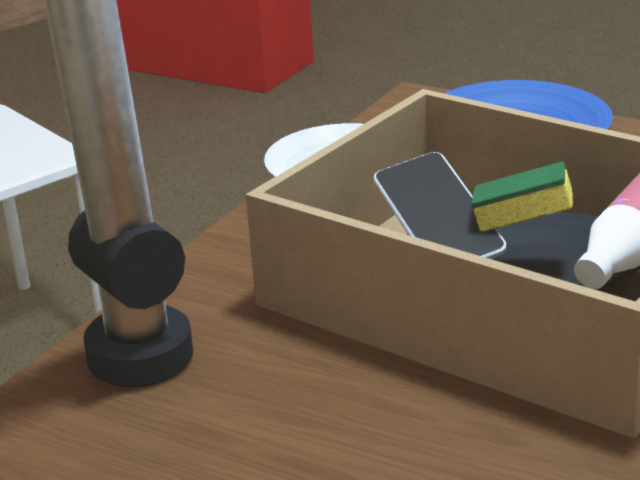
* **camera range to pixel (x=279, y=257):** 4.2 feet.
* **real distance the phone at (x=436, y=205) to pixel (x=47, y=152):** 5.3 feet.
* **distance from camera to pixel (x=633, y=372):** 3.5 feet.
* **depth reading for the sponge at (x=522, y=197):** 4.0 feet.
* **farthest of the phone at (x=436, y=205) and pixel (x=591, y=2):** Pixel (x=591, y=2).
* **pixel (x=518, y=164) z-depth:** 4.7 feet.
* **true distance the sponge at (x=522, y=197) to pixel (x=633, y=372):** 0.7 feet.
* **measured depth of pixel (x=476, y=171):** 4.8 feet.
